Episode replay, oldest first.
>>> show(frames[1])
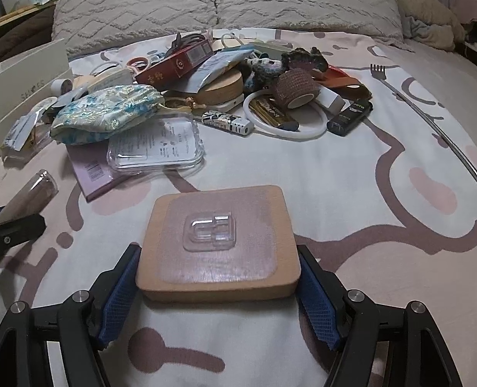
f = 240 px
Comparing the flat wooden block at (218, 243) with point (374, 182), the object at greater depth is point (374, 182).
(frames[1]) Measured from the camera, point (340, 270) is 105 millimeters away.
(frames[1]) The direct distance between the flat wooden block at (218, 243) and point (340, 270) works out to 61 millimeters.
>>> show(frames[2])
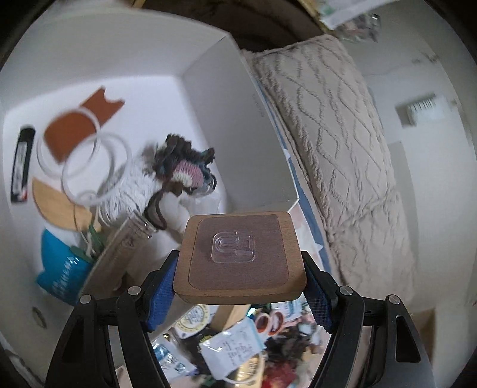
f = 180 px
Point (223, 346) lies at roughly 184 millimeters from the camera.
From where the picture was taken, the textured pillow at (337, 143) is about 482 millimeters away.
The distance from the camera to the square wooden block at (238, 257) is 99 millimeters.
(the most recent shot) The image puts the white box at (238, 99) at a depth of 212 millimeters.
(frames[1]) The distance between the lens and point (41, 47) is 300 millimeters.
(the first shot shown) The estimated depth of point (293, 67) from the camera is 197 millimeters.
